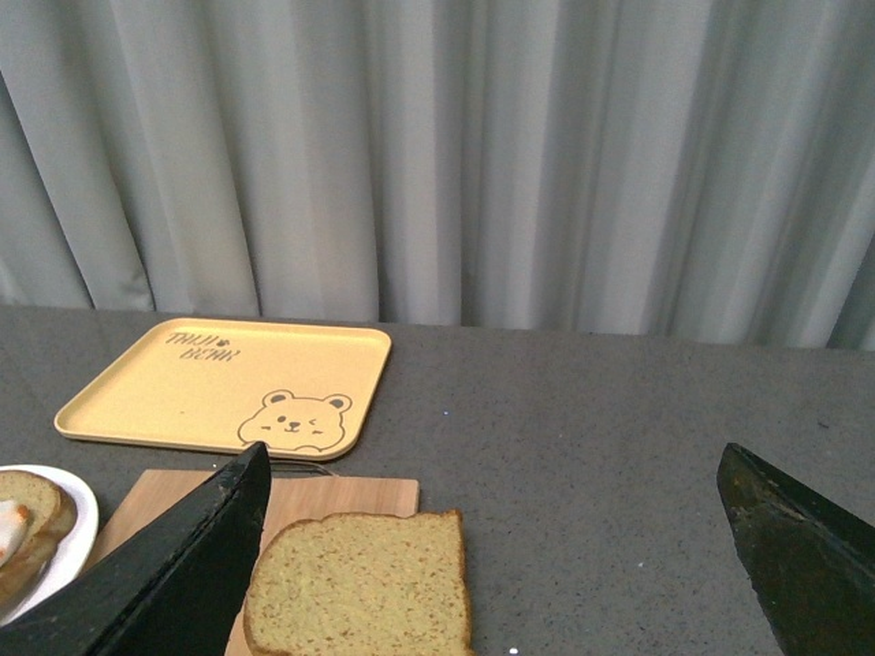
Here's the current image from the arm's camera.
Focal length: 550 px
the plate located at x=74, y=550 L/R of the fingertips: left
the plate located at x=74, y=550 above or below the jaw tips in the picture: below
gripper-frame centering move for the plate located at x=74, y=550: left by 27.1 centimeters, down by 26.0 centimeters
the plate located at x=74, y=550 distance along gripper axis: 18.2 centimeters
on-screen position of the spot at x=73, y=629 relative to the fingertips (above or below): below
